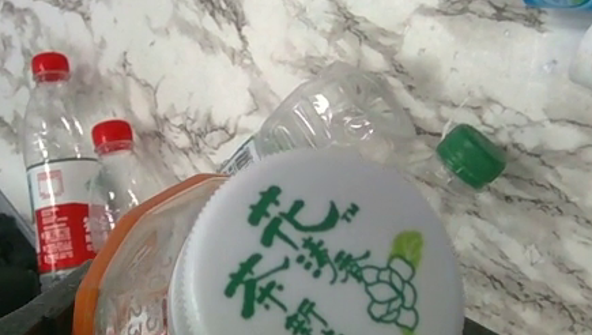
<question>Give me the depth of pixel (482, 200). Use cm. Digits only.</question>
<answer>33.0</answer>
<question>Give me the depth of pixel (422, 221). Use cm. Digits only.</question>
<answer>7.3</answer>
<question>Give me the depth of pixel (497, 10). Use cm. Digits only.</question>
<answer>32.9</answer>
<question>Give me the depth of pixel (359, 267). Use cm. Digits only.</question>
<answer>6.8</answer>
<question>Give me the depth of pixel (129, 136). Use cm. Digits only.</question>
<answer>46.4</answer>
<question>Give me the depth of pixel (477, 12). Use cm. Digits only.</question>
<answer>33.4</answer>
